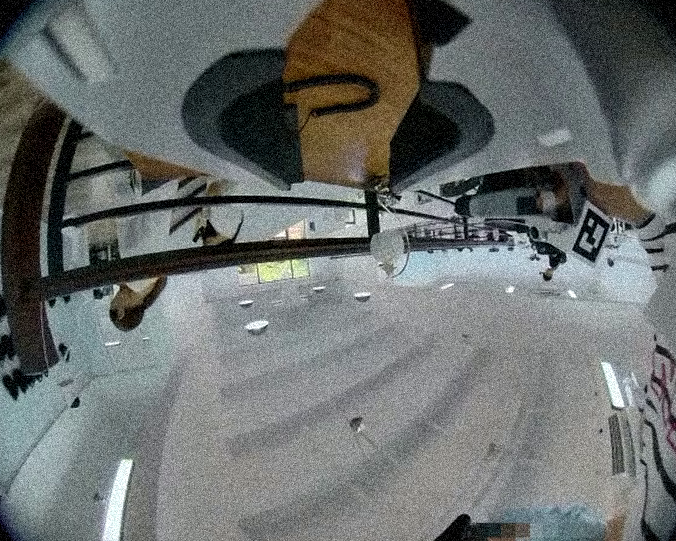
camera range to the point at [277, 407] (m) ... 3.29
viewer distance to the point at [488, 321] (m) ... 4.46
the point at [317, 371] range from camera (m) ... 4.52
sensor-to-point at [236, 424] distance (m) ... 2.74
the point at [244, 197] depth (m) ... 0.64
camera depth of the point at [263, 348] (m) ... 5.49
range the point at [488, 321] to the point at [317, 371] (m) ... 5.25
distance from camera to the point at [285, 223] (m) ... 2.27
